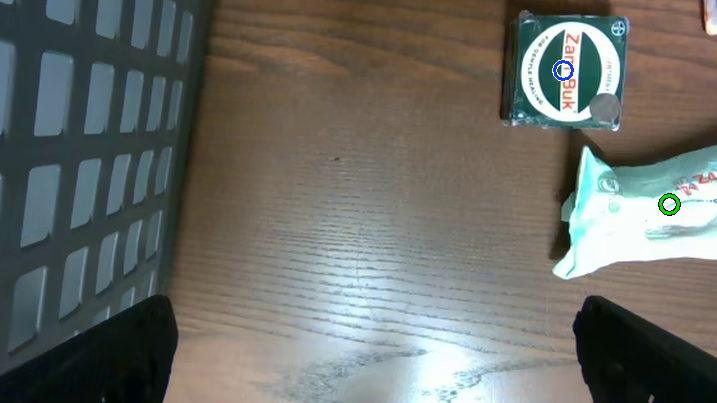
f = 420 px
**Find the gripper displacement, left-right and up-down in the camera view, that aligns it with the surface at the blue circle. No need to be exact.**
108mm to the right and 22mm up, roughly.

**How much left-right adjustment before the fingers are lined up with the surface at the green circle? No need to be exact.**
Roughly 163mm to the right for the surface at the green circle.

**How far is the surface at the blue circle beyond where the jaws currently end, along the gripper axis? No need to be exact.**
Something like 164mm.

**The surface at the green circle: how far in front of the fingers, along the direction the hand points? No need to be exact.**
Still 123mm.

